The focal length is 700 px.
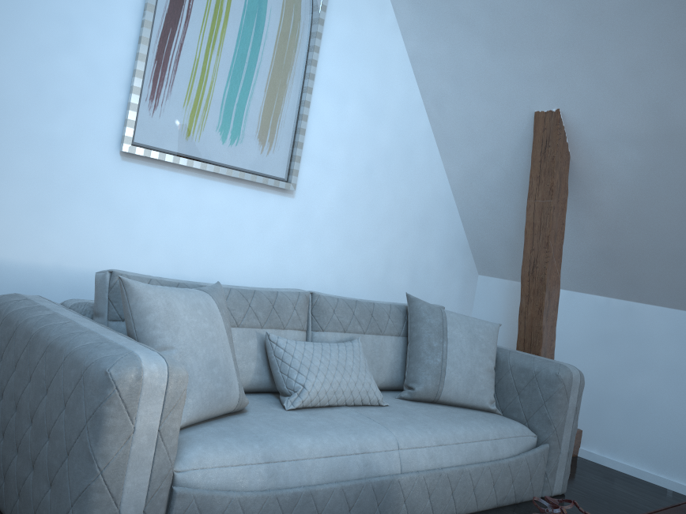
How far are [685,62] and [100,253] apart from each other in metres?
2.67

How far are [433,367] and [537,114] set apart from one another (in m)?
1.50

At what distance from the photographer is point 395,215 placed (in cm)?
421

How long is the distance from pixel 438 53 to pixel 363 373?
1.99 metres

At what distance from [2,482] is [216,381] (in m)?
0.70

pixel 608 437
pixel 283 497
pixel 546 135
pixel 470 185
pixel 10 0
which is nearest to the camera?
pixel 283 497

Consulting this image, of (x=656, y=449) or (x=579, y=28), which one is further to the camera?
(x=656, y=449)

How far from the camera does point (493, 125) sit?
3.99 m

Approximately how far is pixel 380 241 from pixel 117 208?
1653 millimetres

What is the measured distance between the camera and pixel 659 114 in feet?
10.8

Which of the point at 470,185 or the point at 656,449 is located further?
the point at 470,185

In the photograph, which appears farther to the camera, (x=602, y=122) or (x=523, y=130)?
(x=523, y=130)

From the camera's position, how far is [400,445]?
2601mm

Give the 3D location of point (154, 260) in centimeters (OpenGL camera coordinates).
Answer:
(-86, -1, -318)

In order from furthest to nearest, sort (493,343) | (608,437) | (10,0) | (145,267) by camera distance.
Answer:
(608,437) > (493,343) > (145,267) > (10,0)

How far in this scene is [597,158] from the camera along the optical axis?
365 cm

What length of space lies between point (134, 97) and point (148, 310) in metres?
1.20

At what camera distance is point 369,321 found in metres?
3.25

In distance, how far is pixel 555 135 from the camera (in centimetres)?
365

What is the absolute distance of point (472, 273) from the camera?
4.79 metres

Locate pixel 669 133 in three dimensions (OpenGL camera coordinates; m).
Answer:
(1.53, 0.58, -3.30)

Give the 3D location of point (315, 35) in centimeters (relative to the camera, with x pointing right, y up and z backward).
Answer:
(-14, 115, -360)

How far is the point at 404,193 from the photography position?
13.9ft
